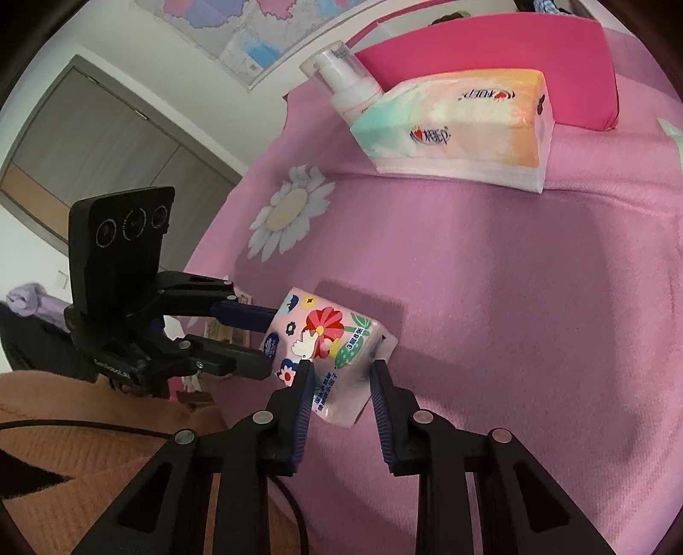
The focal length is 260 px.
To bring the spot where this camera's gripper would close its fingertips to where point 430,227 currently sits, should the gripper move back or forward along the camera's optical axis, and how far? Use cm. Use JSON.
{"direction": "forward", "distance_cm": 2.0}

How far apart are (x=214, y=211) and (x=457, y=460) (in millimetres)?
1518

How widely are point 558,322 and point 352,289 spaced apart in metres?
0.117

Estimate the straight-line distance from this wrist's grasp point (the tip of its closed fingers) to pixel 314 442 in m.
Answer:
0.046

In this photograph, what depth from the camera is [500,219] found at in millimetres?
121

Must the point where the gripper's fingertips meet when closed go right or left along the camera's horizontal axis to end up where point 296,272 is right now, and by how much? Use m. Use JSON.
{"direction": "left", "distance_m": 0.038}

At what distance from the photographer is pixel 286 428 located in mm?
73

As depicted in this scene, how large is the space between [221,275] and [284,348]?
232mm

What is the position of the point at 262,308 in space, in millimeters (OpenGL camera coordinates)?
(-51, -6, -162)

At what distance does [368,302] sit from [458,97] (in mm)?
132

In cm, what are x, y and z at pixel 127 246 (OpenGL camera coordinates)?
(-14.7, 3.5, -13.2)

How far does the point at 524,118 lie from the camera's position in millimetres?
77

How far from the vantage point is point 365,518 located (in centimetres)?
9.1

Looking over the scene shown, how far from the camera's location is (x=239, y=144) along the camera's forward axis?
3.388 ft

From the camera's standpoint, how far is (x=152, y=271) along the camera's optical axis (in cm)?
16.9

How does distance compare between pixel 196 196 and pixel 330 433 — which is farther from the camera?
pixel 196 196

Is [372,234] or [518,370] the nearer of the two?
[518,370]

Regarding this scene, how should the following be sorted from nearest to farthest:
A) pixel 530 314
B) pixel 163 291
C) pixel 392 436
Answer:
pixel 392 436 < pixel 530 314 < pixel 163 291

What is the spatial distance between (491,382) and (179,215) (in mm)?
1488

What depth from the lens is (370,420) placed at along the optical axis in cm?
11.8

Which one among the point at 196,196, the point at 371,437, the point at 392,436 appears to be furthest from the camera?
the point at 196,196

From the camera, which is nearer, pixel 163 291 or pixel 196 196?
pixel 163 291

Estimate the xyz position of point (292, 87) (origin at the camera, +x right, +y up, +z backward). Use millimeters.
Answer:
(-131, 544, -508)

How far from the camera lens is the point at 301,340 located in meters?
0.130

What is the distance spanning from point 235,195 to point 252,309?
1.251 feet

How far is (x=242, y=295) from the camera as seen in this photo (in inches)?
9.54

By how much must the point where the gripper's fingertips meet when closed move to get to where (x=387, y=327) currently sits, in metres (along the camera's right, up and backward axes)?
(0.022, 0.021, -0.007)
